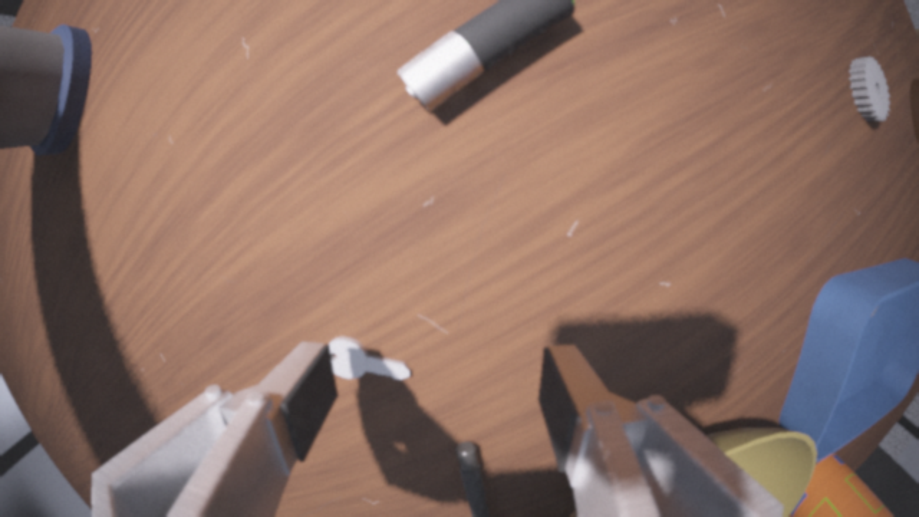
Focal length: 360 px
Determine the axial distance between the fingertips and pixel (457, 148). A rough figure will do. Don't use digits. Three centimetres.
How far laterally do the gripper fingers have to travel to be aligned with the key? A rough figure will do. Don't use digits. Three centimetres left.
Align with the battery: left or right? Right.
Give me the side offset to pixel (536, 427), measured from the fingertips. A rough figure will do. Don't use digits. Four centimetres right.
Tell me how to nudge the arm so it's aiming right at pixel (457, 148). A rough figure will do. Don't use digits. One centimetre right / eight centimetres up.
